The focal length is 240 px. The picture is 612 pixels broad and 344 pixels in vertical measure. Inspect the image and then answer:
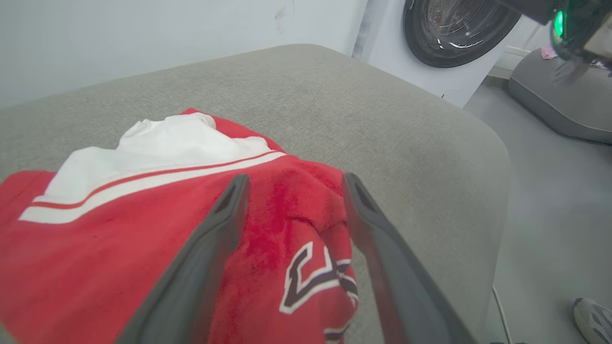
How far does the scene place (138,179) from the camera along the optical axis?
0.133m

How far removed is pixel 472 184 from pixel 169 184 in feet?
1.099

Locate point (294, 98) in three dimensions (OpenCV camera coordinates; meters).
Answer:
(-0.013, -0.096, 0.338)

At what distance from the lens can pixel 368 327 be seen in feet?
0.509

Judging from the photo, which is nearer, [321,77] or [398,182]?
[398,182]

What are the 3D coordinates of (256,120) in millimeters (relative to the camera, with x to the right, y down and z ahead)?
(-57, -53, 279)

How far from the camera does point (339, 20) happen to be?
828 millimetres

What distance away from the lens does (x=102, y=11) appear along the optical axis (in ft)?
1.240

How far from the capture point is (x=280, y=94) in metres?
0.340

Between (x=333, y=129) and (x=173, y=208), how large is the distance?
0.215m

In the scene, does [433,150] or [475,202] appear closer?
[475,202]

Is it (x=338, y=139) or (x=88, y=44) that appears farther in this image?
(x=88, y=44)

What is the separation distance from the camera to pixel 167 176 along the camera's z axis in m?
0.136

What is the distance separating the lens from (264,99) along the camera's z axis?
321 millimetres

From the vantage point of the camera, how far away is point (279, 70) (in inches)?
16.01

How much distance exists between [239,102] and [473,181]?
32.1cm

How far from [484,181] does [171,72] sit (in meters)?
0.475
